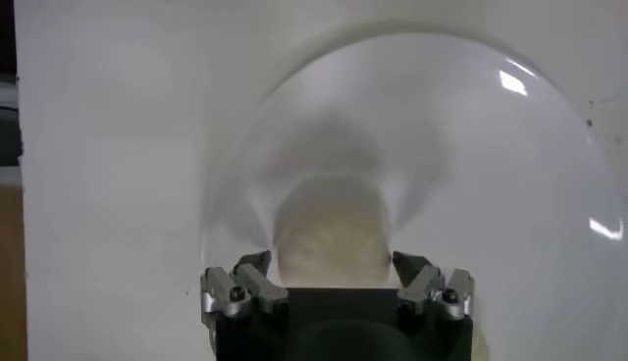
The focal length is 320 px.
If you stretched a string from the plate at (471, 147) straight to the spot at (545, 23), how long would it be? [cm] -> Approximately 12.1cm
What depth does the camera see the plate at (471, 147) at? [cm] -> Approximately 24.5cm
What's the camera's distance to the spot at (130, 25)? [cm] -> Approximately 22.8cm
